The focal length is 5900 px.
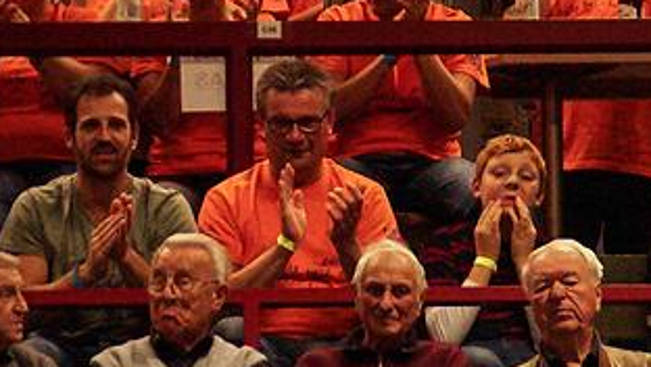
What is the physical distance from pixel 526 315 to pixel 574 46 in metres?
0.82

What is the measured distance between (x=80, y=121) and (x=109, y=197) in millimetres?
211

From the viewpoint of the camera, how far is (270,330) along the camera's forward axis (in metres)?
14.6

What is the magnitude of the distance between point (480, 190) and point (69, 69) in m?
1.11

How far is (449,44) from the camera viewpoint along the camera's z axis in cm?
1452

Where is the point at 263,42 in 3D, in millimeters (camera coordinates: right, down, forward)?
(-151, -346, 14502)

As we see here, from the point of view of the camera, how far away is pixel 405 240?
50.8 ft

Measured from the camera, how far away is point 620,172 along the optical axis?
16.7 m

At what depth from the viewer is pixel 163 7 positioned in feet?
53.3

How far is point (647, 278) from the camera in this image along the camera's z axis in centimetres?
1540

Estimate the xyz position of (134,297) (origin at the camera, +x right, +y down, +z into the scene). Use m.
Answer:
(-0.44, 0.26, 13.75)

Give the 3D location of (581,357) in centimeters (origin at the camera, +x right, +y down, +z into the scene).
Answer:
(60, 41, 1375)

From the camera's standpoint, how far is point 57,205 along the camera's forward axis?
14.6 meters

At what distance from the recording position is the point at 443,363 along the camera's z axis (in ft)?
44.4

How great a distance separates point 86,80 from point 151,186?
1.10 feet

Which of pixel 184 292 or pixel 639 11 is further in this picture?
pixel 639 11

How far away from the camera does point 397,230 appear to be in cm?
1477

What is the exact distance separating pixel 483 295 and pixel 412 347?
0.31 meters

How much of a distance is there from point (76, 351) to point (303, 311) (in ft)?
2.03

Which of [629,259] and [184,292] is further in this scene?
[629,259]
